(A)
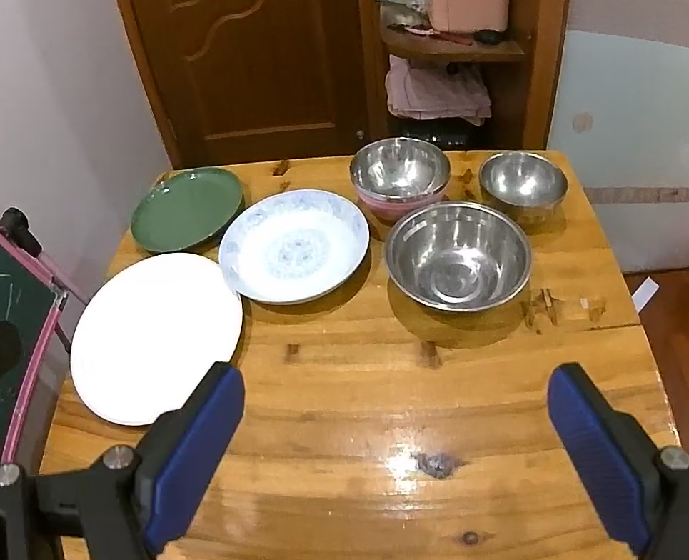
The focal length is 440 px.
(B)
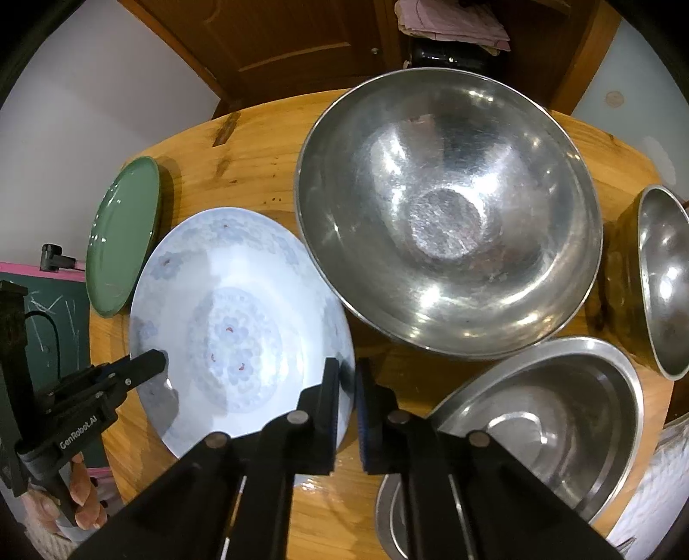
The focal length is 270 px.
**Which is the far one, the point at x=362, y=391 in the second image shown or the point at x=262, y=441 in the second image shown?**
point at x=362, y=391 in the second image shown

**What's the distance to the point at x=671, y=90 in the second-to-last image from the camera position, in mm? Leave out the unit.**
723

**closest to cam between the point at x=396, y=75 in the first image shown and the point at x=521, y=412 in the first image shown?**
point at x=521, y=412 in the first image shown

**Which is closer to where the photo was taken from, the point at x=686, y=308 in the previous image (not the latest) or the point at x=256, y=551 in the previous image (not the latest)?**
point at x=256, y=551 in the previous image (not the latest)

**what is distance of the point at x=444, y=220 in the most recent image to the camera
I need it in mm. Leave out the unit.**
111

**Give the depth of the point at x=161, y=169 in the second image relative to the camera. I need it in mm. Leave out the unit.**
208

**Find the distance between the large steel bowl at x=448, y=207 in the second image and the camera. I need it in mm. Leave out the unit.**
109

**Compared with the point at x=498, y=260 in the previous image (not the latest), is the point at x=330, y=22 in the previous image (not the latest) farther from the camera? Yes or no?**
yes

